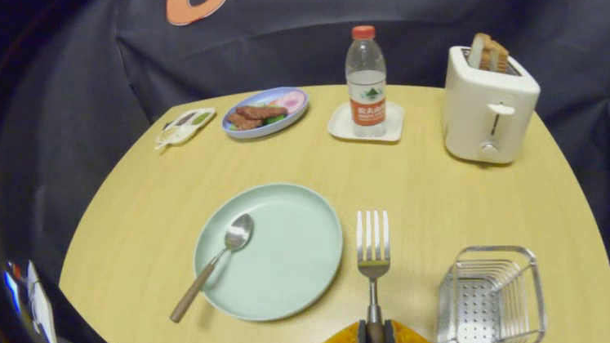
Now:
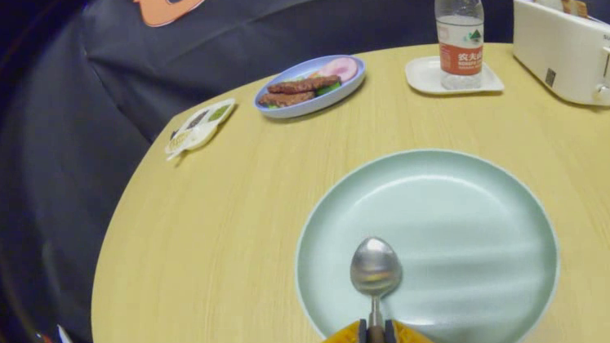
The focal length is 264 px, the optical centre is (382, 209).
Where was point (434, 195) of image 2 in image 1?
[287, 216]
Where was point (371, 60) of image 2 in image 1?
[319, 96]
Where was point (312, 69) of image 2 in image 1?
[273, 97]
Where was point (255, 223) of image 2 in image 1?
[191, 211]
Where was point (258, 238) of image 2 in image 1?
[189, 221]
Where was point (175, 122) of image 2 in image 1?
[171, 114]
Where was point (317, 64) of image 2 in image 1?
[279, 92]
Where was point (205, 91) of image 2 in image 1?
[202, 91]
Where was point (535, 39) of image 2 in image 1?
[449, 93]
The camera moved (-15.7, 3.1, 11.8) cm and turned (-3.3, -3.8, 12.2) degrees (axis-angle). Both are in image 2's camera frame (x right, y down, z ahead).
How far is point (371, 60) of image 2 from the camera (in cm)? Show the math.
In image 1: (319, 96)
Lens distortion: too large to triangulate
Depth by eye ≈ 47.6 cm
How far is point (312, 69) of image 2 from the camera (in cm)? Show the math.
In image 1: (273, 97)
Lens distortion: too large to triangulate
Depth by eye ≈ 45.4 cm
